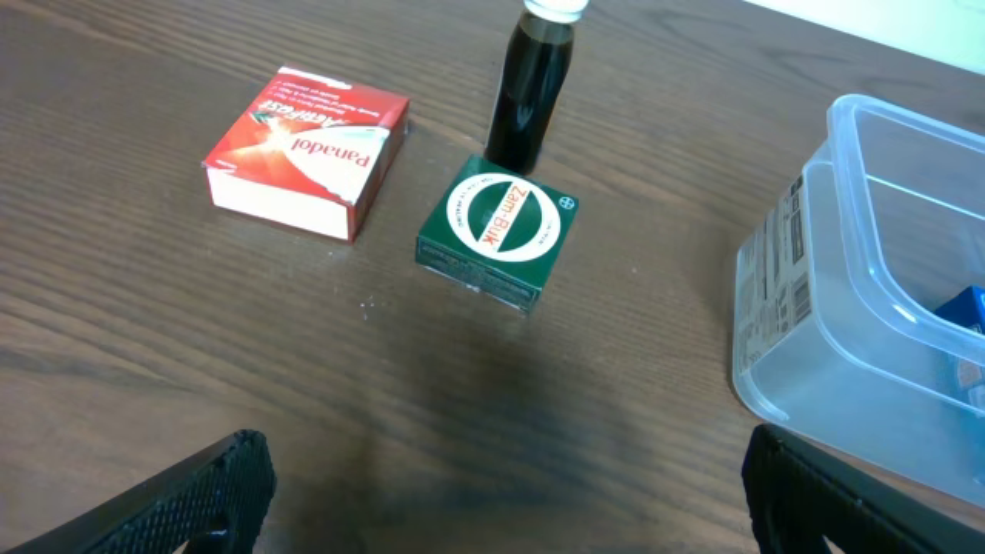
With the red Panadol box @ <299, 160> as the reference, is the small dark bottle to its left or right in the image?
right
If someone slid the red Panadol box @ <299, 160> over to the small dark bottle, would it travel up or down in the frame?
up
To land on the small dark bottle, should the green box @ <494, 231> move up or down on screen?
up
